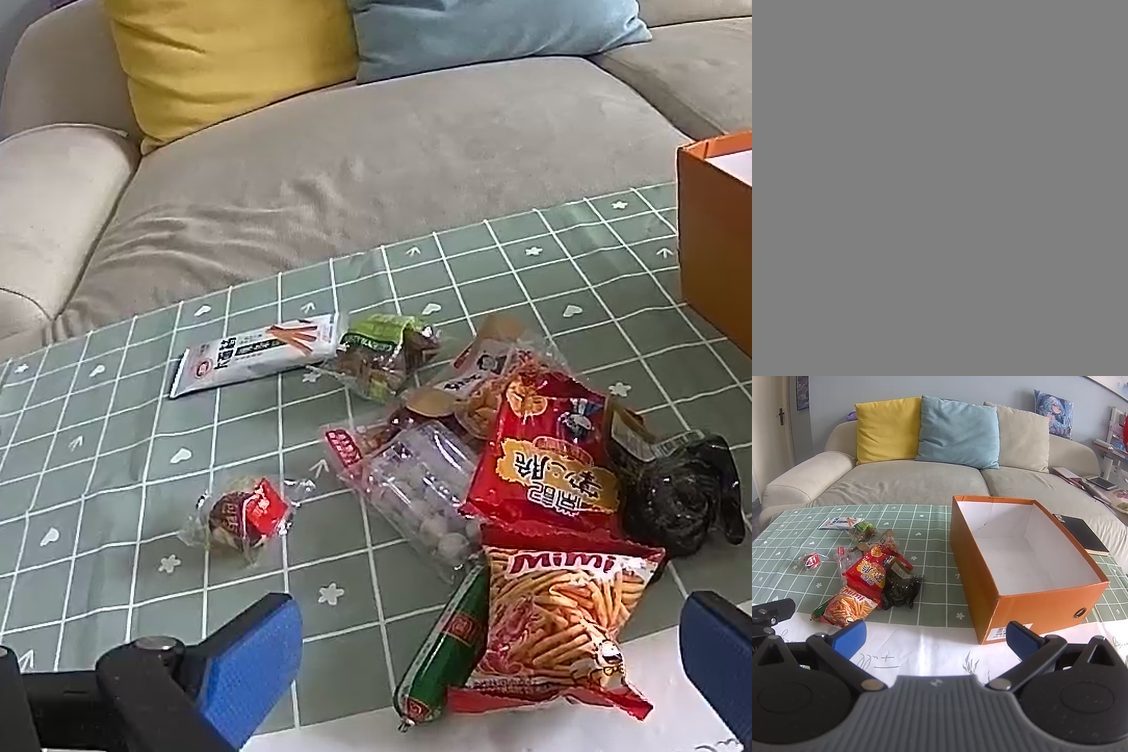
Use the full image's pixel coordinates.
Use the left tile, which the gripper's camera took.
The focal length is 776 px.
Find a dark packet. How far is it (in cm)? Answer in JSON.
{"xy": [677, 496], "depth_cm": 36.1}
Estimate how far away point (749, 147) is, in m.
0.482
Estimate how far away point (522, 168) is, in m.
0.763
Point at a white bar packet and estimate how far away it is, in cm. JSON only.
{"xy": [258, 356], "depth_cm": 54.3}
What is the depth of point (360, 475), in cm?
42.5
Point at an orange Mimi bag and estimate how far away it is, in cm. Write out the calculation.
Location: (557, 622)
Endpoints: (550, 701), (557, 550)
Size in the image = sqrt((557 - 550)**2 + (701 - 550)**2) = 151 px
True size ~ 6.1 cm
Depth = focal length * true size / size in the image = 776 * 6.1 / 151 = 31.3 cm
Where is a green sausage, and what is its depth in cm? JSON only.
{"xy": [449, 646], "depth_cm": 32.1}
